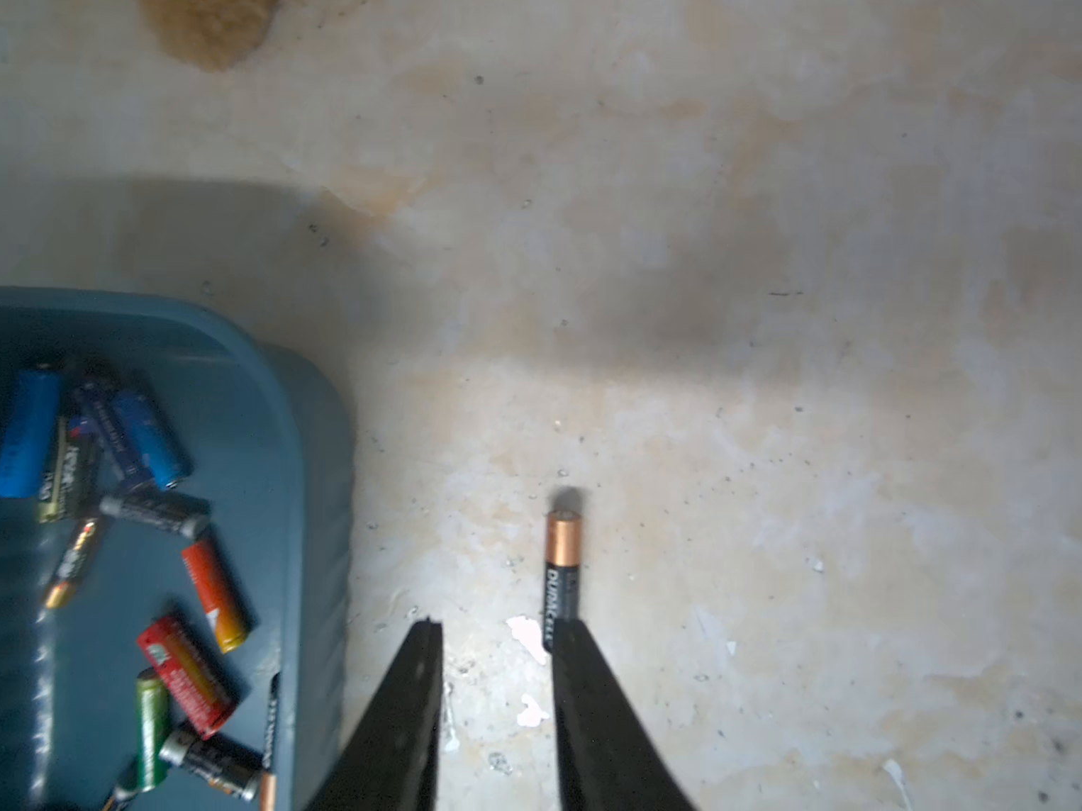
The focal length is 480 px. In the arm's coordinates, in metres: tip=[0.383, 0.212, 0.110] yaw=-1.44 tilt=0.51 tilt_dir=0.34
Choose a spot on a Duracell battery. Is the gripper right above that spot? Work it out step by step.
Duracell battery: at (563, 522)
Spot straight below the gripper: (514, 524)
Gap right in the image ≈ 0.018 m
Gap up in the image ≈ 0.005 m
Image right, in the arm's axes = (cos(yaw), sin(yaw)) = (cos(-1.44), sin(-1.44)) = (0.130, -0.991)
Image up, in the arm's axes = (-sin(yaw), cos(yaw)) = (0.991, 0.130)
Move = gap right × image right + gap up × image up = 0.018 × (0.130, -0.991) + 0.005 × (0.991, 0.130) = (0.007, -0.017) m
Goal = tip + move = (0.383, 0.212) + (0.007, -0.017) = (0.390, 0.195) m
Length of the move = √(0.007² + (-0.017)²) = 0.018 m
Lined up (within 0.02 m)? 0.018 < 0.02, so yes
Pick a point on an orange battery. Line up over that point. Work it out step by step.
Orange battery: at (199, 555)
Spot straight below the gripper: (514, 524)
Gap right in the image ≈ -0.129 m
Gap up in the image ≈ -0.013 m
Image right, in the arm's axes = (cos(yaw), sin(yaw)) = (cos(-1.44), sin(-1.44)) = (0.130, -0.991)
Image up, in the arm's axes = (-sin(yaw), cos(yaw)) = (0.991, 0.130)
Move = gap right × image right + gap up × image up = -0.129 × (0.130, -0.991) + (-0.013) × (0.991, 0.130) = (-0.030, 0.126) m
Goal = tip + move = (0.383, 0.212) + (-0.030, 0.126) = (0.353, 0.338) m
Length of the move = √((-0.030)² + 0.126²) = 0.130 m
Lined up to begin with (within 0.02 m)? 0.130 ≥ 0.02, so no
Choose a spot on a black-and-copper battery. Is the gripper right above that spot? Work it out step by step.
Black-and-copper battery: at (81, 549)
Spot straight below the gripper: (514, 524)
Gap right in the image ≈ -0.183 m
Gap up in the image ≈ -0.013 m
Image right, in the arm's axes = (cos(yaw), sin(yaw)) = (cos(-1.44), sin(-1.44)) = (0.130, -0.991)
Image up, in the arm's axes = (-sin(yaw), cos(yaw)) = (0.991, 0.130)
Move = gap right × image right + gap up × image up = -0.183 × (0.130, -0.991) + (-0.013) × (0.991, 0.130) = (-0.037, 0.180) m
Goal = tip + move = (0.383, 0.212) + (-0.037, 0.180) = (0.346, 0.392) m
Length of the move = √((-0.037)² + 0.180²) = 0.184 m
Lined up (within 0.02 m)? 0.184 ≥ 0.02, so no
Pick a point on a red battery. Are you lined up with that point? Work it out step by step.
Red battery: at (194, 685)
Spot straight below the gripper: (514, 524)
Gap right in the image ≈ -0.129 m
Gap up in the image ≈ -0.062 m
Image right, in the arm's axes = (cos(yaw), sin(yaw)) = (cos(-1.44), sin(-1.44)) = (0.130, -0.991)
Image up, in the arm's axes = (-sin(yaw), cos(yaw)) = (0.991, 0.130)
Move = gap right × image right + gap up × image up = -0.129 × (0.130, -0.991) + (-0.062) × (0.991, 0.130) = (-0.078, 0.120) m
Goal = tip + move = (0.383, 0.212) + (-0.078, 0.120) = (0.305, 0.332) m
Length of the move = √((-0.078)² + 0.120²) = 0.143 m
Lined up (within 0.02 m)? 0.143 ≥ 0.02, so no
